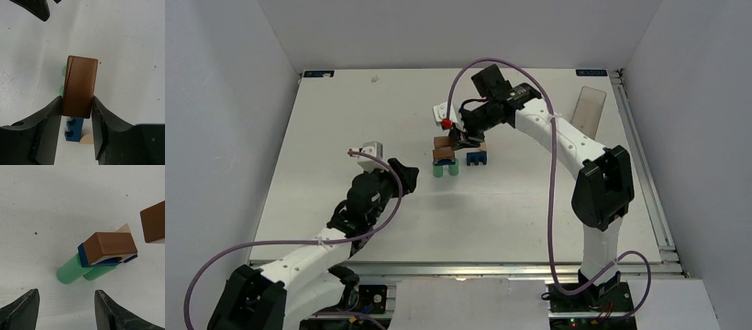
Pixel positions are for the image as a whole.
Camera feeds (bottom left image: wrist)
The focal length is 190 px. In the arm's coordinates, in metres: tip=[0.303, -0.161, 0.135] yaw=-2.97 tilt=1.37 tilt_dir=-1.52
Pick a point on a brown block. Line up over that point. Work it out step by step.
Brown block: pixel (110, 245)
Spot straight below the gripper: (23, 319)
Gap right in the image ≈ 0.061 m
Gap up in the image ≈ 0.072 m
Image right, in the arm's axes = (cos(yaw), sin(yaw)) = (cos(-2.97), sin(-2.97)) = (-0.985, -0.171)
Image up, in the arm's axes = (-sin(yaw), cos(yaw)) = (0.171, -0.985)
Move = gap right · image right + gap up · image up = 0.061 · (-0.985, -0.171) + 0.072 · (0.171, -0.985) = (-0.048, -0.081) m
Goal = tip + move = (0.303, -0.161) + (-0.048, -0.081) = (0.255, -0.242) m
Length of the move = √((-0.048)² + (-0.081)²) = 0.094 m
Already lined up (within 0.02 m)? 0.094 ≥ 0.02, so no
